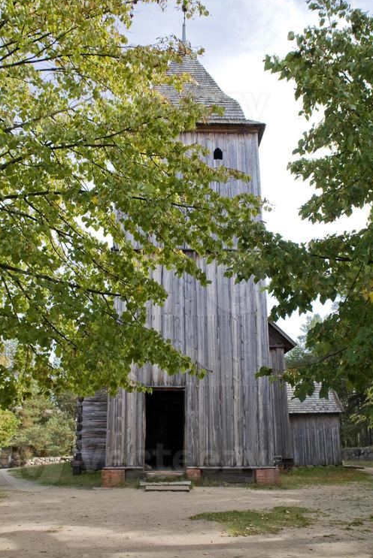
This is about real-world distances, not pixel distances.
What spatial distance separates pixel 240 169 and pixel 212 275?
147 inches

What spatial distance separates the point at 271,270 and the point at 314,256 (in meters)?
0.47

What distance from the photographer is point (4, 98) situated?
6.44m

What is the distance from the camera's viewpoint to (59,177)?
18.7 feet

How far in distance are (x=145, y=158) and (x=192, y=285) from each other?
9085mm

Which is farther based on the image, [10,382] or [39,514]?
[39,514]

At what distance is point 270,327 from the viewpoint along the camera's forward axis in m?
20.7

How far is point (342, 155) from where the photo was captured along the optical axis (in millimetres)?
5929

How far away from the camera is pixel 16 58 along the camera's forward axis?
677 cm

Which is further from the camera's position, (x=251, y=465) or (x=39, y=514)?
(x=251, y=465)

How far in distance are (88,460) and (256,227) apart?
590 inches

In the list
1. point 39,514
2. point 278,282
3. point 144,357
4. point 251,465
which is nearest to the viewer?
point 278,282

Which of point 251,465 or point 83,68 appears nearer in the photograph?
point 83,68

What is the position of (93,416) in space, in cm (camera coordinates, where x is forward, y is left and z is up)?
(1846, 335, -497)

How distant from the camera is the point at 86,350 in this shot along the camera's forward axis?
5866 millimetres

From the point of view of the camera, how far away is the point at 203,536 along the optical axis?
747 cm

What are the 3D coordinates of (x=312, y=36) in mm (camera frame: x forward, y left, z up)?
(5926, -1412, 2725)

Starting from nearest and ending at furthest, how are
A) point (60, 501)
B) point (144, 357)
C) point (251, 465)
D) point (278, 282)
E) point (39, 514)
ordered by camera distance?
point (278, 282) → point (144, 357) → point (39, 514) → point (60, 501) → point (251, 465)

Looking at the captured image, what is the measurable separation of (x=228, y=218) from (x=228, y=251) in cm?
45

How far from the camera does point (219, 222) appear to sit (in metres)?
6.61

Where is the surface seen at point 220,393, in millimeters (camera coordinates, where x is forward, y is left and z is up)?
(15257, -1009, -3383)

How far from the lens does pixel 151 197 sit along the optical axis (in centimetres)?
572

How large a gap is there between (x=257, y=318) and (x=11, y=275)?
11.1 metres
